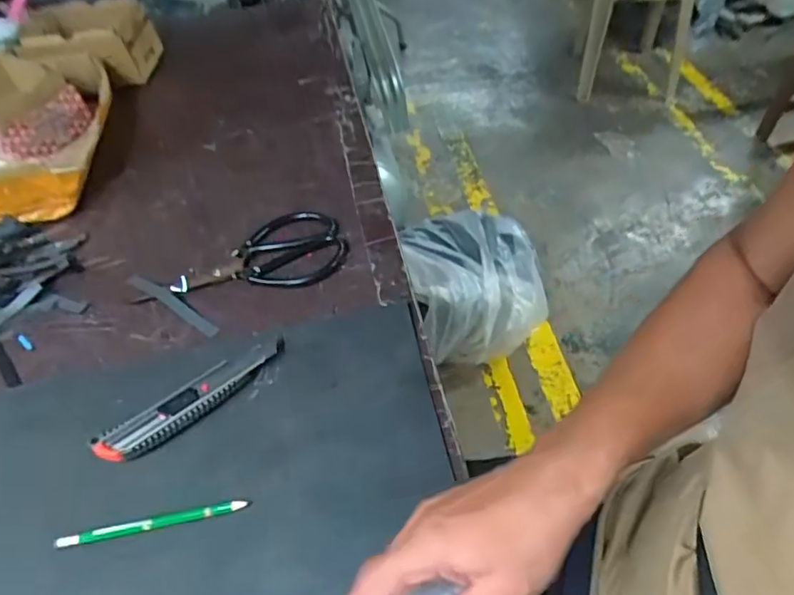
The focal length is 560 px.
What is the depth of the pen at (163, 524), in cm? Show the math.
Edge pixels: (53, 545), (251, 503)
Physical span parallel to the image plane ≈ 15.0 cm
Span in the image = √((251 − 53)² + (545 − 503)²) = 202 px
Depth = focal length × physical span / span in the image = 560 × 15.0 / 202 = 41.6 cm
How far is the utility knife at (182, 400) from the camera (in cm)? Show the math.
Edge pixels: (99, 458), (284, 346)
Physical span parallel to the image plane ≈ 18.5 cm
Span in the image = √((284 − 99)² + (458 − 346)²) = 216 px
Depth = focal length × physical span / span in the image = 560 × 18.5 / 216 = 48.0 cm
